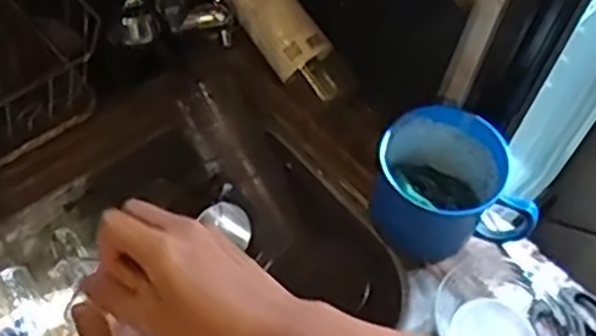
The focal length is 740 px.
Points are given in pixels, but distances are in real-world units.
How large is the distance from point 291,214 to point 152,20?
282mm

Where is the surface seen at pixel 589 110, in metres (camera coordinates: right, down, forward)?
(0.497, -0.098, 1.290)

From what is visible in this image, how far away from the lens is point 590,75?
124.0 cm

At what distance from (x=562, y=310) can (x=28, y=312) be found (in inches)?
19.85

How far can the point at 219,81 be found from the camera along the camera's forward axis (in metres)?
0.787

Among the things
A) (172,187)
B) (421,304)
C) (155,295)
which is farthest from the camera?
(172,187)

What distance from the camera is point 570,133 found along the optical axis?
4.358ft

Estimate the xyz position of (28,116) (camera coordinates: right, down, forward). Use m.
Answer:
(-0.255, -0.049, 0.694)

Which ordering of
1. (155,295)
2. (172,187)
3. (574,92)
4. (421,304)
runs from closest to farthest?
1. (155,295)
2. (421,304)
3. (172,187)
4. (574,92)

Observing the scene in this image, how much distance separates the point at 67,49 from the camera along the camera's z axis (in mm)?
772

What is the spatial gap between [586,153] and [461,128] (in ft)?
2.664

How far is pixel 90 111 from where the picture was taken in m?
0.748

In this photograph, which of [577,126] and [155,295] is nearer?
[155,295]

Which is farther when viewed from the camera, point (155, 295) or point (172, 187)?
point (172, 187)

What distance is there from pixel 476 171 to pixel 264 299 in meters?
0.325

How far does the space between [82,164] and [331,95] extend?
0.867ft

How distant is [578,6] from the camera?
1.943 feet

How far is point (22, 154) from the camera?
709 millimetres

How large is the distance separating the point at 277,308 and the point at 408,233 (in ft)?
0.959

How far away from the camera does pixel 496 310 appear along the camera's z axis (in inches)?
26.36

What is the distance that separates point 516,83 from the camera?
68.7cm

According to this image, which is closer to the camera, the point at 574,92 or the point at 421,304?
the point at 421,304

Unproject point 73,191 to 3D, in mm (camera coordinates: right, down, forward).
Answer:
(-224, 23, 734)
